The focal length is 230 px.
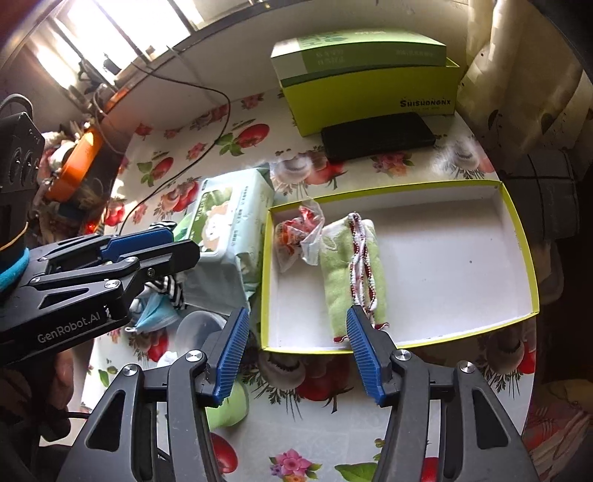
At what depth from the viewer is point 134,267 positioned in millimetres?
94

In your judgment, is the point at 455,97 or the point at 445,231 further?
the point at 455,97

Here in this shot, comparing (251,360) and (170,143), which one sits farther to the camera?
(170,143)

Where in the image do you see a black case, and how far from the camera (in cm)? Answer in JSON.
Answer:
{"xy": [378, 133], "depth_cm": 27.9}

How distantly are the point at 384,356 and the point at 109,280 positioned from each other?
0.118 m

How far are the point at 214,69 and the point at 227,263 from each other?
0.438m

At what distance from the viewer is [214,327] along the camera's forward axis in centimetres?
19.0

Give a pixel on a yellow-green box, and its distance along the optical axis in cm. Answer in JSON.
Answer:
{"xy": [370, 100], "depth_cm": 26.5}

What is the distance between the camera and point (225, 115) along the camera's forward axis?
0.446m

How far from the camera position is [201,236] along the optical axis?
226 millimetres

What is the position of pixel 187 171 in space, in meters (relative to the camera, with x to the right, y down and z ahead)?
(-0.220, -0.163, 0.403)

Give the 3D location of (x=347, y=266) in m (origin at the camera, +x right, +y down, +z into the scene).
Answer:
(0.047, 0.014, 0.204)

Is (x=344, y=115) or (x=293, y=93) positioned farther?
(x=344, y=115)

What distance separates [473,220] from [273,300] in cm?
24.2

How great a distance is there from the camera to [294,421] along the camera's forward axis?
0.190 m

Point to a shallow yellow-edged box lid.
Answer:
(519,237)

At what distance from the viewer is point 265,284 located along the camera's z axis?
22.3 cm

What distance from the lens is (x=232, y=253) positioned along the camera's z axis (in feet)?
0.694

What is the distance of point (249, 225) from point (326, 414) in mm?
210

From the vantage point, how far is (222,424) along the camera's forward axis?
161 mm

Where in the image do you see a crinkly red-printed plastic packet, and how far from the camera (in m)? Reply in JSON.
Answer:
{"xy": [296, 233], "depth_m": 0.229}
